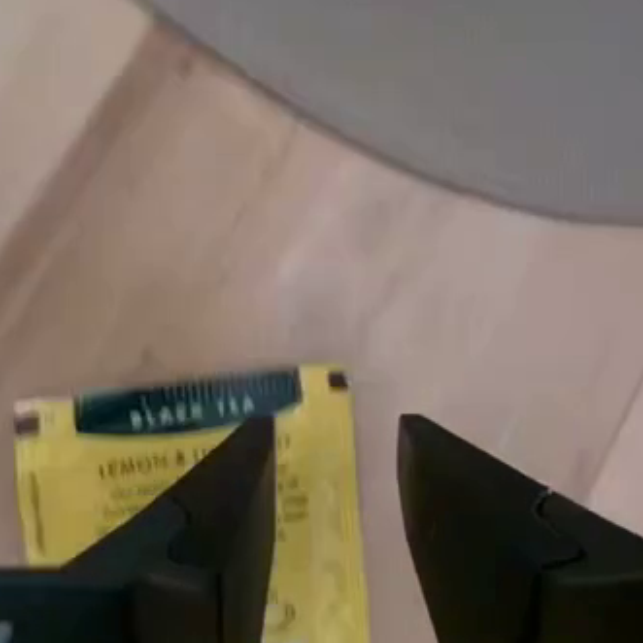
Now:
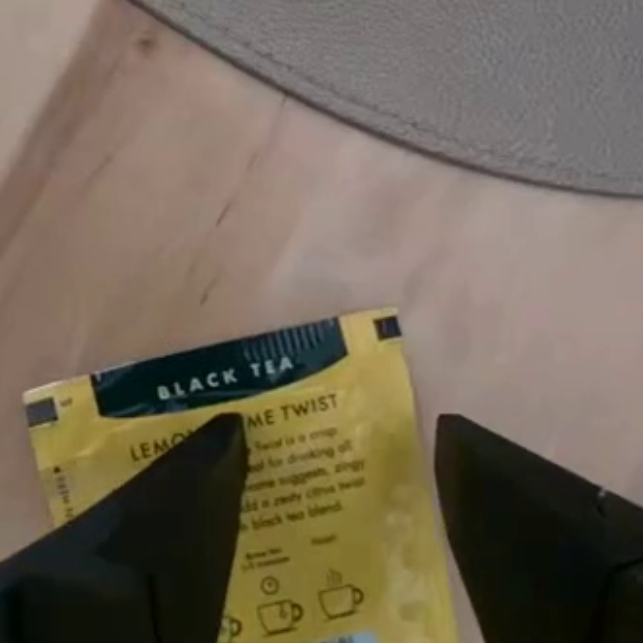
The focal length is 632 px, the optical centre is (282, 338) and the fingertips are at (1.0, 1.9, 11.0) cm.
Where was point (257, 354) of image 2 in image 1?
[223, 393]
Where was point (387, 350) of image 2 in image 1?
[337, 400]
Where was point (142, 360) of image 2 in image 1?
[120, 386]
